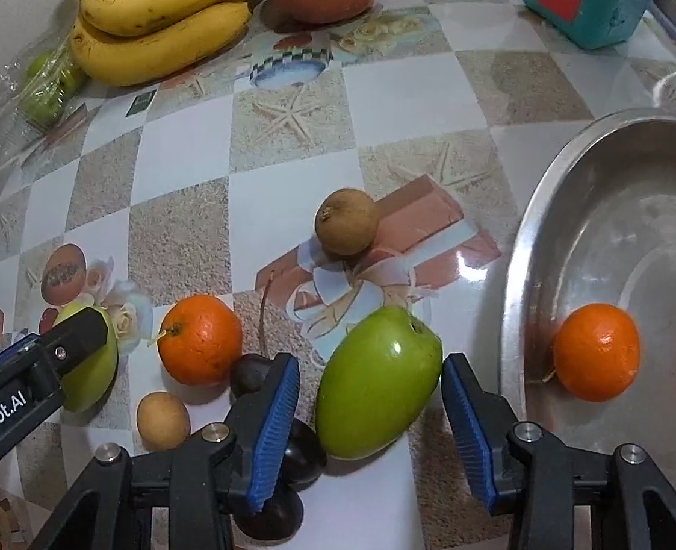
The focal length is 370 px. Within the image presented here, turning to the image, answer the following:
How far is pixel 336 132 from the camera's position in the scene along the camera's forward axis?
0.585 feet

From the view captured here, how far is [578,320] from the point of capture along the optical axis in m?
0.110

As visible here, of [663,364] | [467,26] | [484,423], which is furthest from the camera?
[467,26]

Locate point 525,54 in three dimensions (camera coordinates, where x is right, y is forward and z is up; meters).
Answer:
(0.113, 0.176, 0.136)

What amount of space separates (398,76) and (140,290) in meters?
0.182

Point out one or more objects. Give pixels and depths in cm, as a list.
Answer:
- steel bowl (663, 167): 12.9 cm

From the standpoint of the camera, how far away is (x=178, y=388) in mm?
158

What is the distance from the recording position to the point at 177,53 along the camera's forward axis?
206 millimetres

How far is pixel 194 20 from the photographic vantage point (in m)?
0.196

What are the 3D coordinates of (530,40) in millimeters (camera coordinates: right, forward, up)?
(122, 180, 153)

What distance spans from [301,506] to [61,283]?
198 mm

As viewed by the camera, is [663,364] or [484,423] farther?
[663,364]

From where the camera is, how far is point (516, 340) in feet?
0.351

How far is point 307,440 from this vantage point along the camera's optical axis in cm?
12.4

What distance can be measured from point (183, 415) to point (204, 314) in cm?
4.8

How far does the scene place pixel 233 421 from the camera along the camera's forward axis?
0.085m

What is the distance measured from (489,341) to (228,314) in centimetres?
10.4

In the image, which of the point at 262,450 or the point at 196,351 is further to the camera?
the point at 196,351
